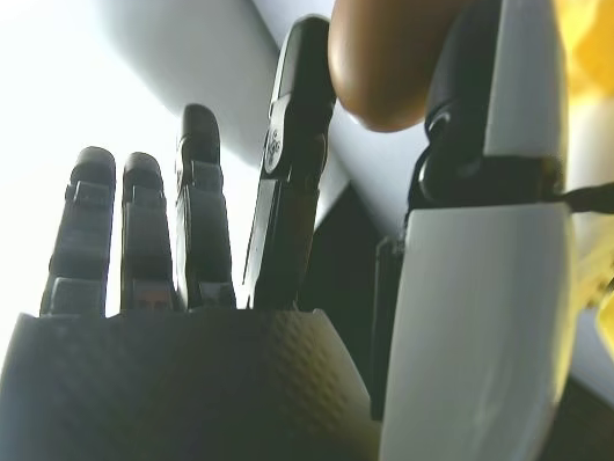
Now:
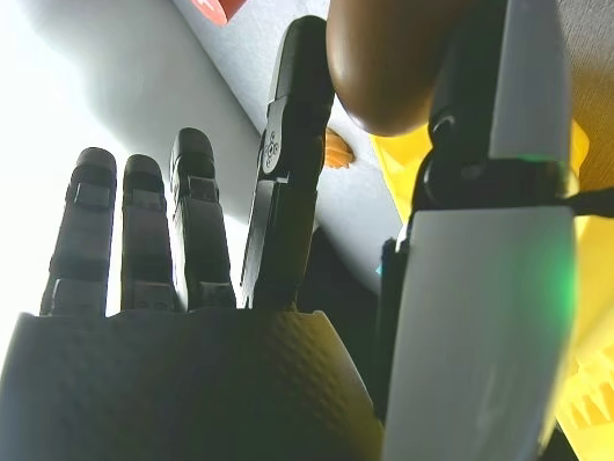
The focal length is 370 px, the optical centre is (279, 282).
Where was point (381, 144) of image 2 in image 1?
hidden
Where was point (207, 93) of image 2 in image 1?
[233, 27]
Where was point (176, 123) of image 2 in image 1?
[200, 62]
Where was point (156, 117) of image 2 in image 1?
[179, 55]
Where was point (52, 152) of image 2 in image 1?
[69, 95]
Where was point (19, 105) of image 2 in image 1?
[30, 41]
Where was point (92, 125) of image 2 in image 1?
[109, 64]
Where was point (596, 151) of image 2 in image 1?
out of view
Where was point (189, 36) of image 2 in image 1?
out of view
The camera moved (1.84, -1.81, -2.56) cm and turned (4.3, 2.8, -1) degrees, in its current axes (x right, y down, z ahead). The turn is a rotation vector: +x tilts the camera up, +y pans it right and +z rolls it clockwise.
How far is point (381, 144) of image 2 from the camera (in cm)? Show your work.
Same point in image 1: hidden, so can't triangulate
Depth ~ 18.7 cm
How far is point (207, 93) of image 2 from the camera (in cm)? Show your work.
Same point in image 1: (233, 27)
Lens distortion: too large to triangulate
Depth ~ 37.9 cm
